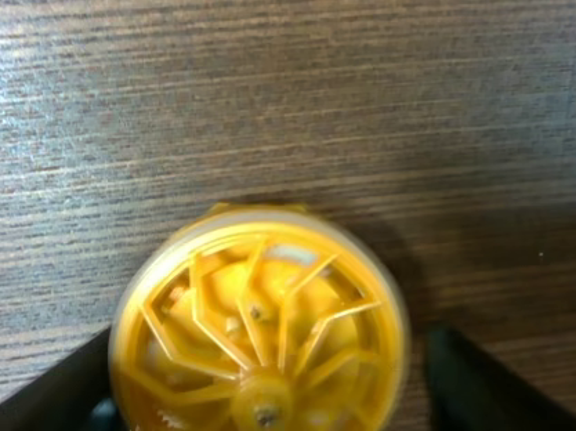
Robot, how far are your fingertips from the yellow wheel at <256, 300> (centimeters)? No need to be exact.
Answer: I'd put it at 2 cm.
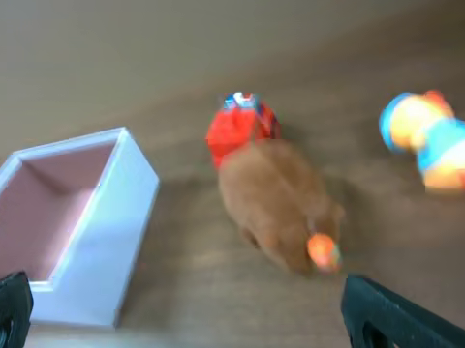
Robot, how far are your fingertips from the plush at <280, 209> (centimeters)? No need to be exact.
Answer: I'd put it at 16 cm.
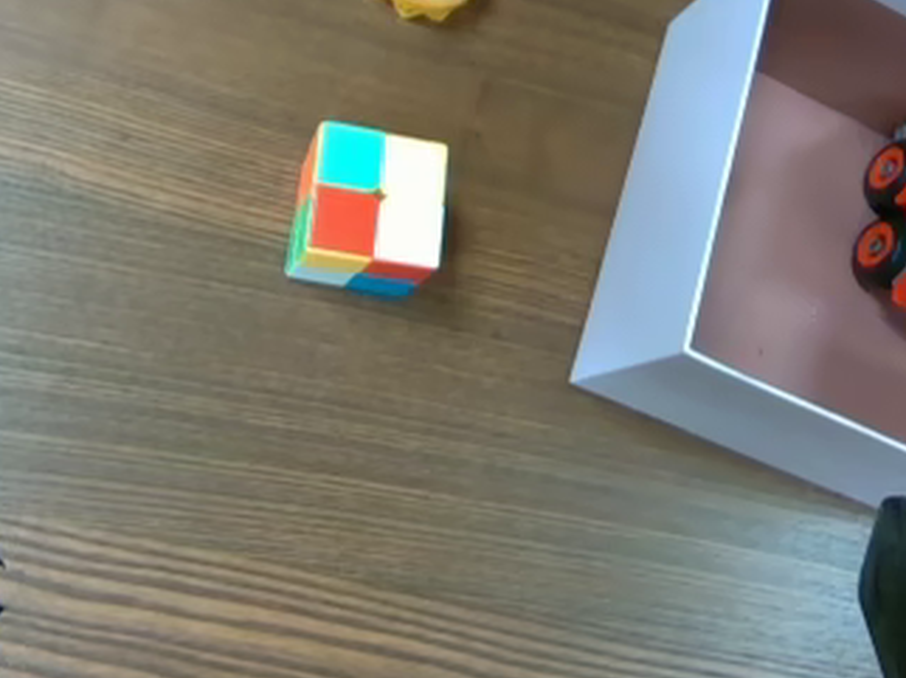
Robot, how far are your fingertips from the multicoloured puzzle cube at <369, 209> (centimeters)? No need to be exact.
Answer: I'd put it at 24 cm.
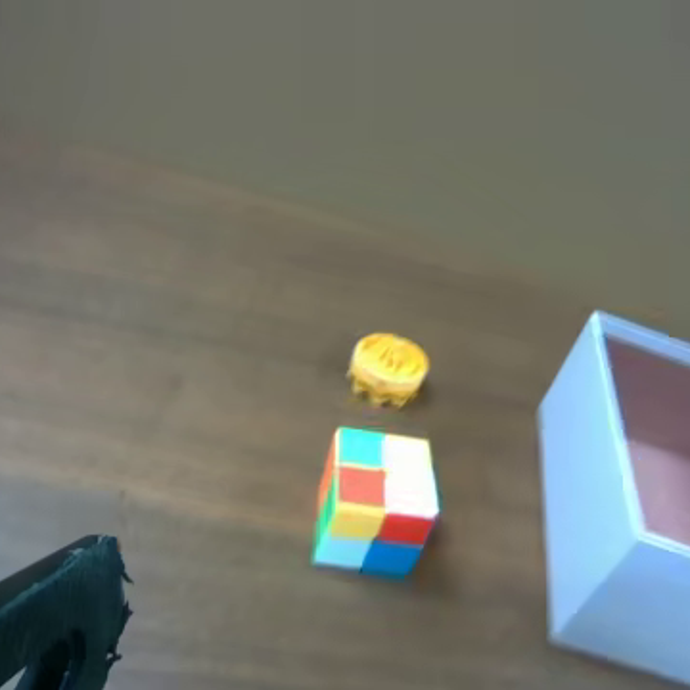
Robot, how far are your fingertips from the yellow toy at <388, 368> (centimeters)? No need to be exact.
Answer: I'd put it at 32 cm.
